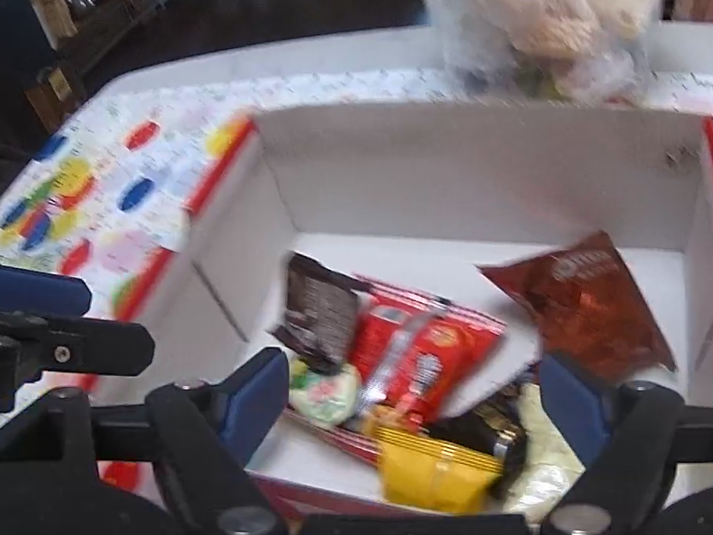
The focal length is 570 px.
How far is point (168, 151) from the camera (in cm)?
54.5
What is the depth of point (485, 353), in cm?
31.0
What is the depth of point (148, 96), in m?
0.65
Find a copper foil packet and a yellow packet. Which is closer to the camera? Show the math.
Copper foil packet: at (582, 297), depth ~ 27.2 cm
Yellow packet: at (426, 472), depth ~ 23.7 cm
Depths: 23.7 < 27.2
Closer: yellow packet
